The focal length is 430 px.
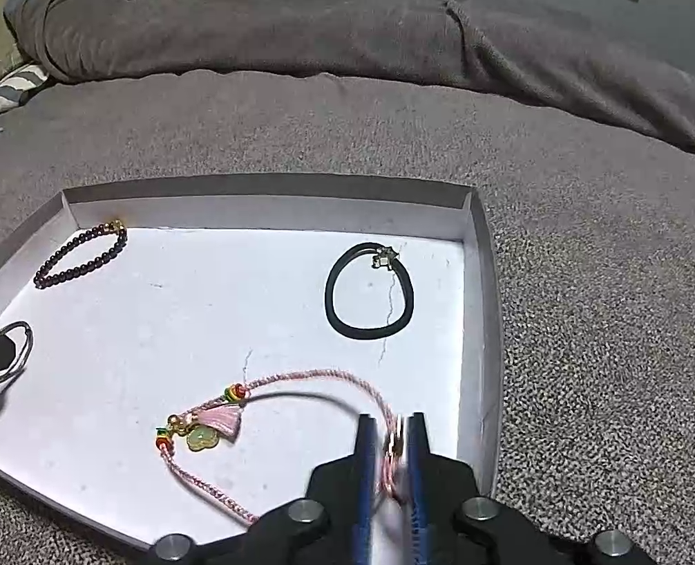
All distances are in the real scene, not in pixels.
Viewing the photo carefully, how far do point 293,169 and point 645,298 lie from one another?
26.4 centimetres

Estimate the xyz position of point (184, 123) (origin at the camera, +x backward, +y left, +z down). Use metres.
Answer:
(-0.436, 0.186, -0.182)

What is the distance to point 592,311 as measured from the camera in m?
0.195

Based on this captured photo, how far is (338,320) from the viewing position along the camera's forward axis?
0.190m

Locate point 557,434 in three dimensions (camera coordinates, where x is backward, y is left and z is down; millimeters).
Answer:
(-141, -80, 57)

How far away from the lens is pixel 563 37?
0.489m

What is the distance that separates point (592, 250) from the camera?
0.238 meters

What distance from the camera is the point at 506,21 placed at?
51.1cm

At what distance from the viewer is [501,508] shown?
2.78 inches

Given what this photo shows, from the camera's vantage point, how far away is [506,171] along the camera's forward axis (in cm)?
32.2

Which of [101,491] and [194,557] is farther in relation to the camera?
[101,491]

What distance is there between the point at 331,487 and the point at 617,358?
6.18 inches

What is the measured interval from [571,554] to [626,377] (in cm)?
13.3

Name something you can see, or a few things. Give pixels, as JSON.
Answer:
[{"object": "black elastic band", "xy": [369, 299]}, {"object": "pink braided cord bracelet", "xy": [282, 384]}]

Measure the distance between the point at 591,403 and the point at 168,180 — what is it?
262 mm

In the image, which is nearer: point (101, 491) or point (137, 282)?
point (101, 491)

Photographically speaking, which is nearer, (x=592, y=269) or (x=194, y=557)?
(x=194, y=557)

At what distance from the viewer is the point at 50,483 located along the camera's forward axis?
0.130 metres
